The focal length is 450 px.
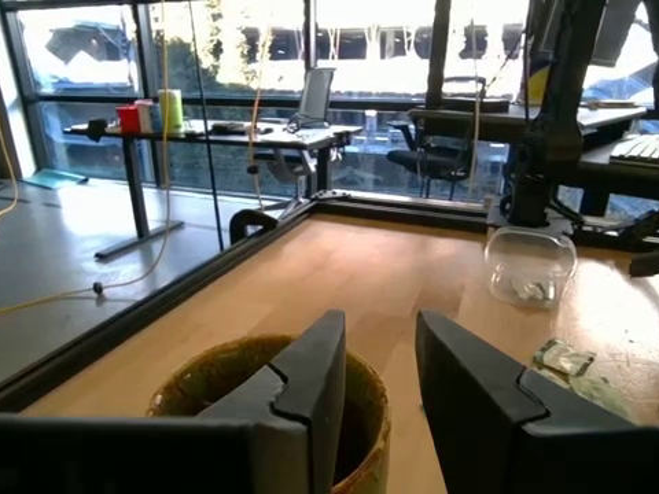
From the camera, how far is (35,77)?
136.25 inches

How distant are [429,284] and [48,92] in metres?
3.95

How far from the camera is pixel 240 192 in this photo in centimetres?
297.1

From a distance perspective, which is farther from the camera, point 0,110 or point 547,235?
point 0,110

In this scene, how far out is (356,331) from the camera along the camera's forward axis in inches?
17.08

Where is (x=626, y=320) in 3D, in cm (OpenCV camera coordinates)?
(30.8, 7.6, 45.7)

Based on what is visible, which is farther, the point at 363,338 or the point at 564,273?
the point at 564,273

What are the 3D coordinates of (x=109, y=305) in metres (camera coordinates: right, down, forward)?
(-0.989, 0.262, 1.977)

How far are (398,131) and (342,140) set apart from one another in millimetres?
783

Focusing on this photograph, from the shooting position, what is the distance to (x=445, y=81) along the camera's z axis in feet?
3.76

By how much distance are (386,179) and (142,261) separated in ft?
4.69

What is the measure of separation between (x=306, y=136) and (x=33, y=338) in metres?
1.34

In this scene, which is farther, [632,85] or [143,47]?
[143,47]

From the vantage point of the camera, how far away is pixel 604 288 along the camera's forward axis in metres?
0.52

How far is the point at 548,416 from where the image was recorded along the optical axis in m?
0.06

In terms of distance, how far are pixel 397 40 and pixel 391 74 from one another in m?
0.17

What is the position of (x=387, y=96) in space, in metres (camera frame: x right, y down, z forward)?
(0.320, -0.827, 2.455)

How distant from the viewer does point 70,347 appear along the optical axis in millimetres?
375

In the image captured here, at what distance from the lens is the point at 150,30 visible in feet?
9.69

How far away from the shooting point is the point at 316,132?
67.77 inches

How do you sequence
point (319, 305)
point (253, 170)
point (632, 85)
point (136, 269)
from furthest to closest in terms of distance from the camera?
point (136, 269) → point (632, 85) → point (253, 170) → point (319, 305)

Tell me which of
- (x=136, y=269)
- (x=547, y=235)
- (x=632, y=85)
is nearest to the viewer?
(x=547, y=235)

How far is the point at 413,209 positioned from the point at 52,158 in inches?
152.86
